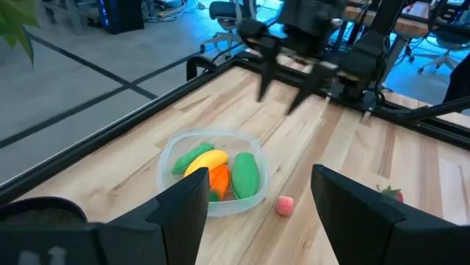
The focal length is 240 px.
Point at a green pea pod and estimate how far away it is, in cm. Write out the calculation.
Location: (183, 162)
Edges: (172, 172), (209, 142)
Apparent size = sqrt((209 - 172)**2 + (172 - 142)**2) = 48 px
Real size ~ 8.6 cm
Distance from the camera = focal length * real size / apparent size = 240 * 8.6 / 48 = 43.0 cm
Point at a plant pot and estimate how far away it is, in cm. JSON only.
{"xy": [41, 210], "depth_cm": 25.9}
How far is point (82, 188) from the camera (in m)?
0.378
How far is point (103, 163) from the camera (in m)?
0.421
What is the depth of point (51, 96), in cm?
204.4
